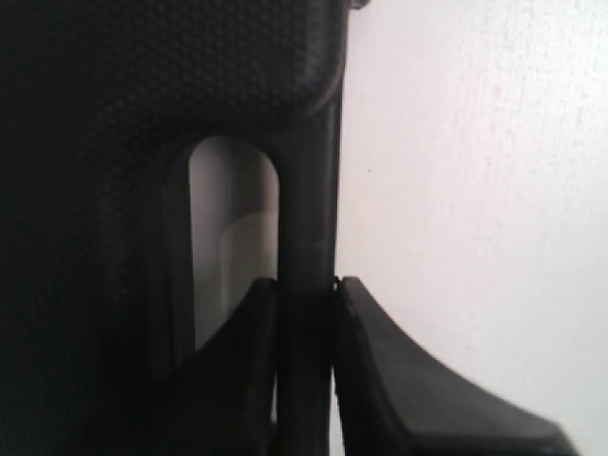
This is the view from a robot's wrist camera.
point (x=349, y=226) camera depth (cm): 13.8
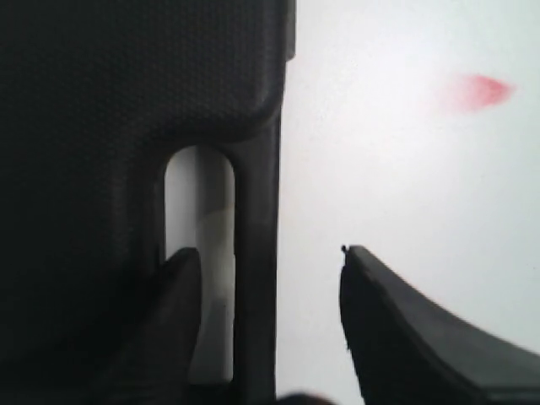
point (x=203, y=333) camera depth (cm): 16.2
